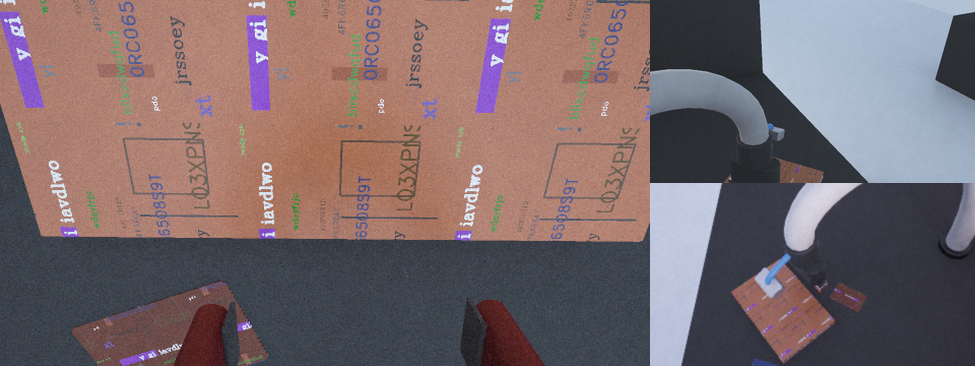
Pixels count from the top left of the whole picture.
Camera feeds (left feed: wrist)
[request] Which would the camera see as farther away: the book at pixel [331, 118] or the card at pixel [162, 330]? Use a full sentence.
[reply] Between the book at pixel [331, 118] and the card at pixel [162, 330], the greater distance from the camera belongs to the card.
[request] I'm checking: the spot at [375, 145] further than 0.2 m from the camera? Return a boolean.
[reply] false
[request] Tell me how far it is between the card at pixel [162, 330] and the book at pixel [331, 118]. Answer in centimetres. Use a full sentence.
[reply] The distance of the card at pixel [162, 330] from the book at pixel [331, 118] is about 14.3 cm.
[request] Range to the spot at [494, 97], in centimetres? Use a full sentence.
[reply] The spot at [494, 97] sits 14.0 cm from the camera.
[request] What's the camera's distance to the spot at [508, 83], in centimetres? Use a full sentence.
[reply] From where the picture was taken, the spot at [508, 83] is about 13.8 cm away.
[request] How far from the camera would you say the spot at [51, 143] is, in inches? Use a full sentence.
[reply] The camera sees the spot at [51, 143] at a depth of 5.7 in.
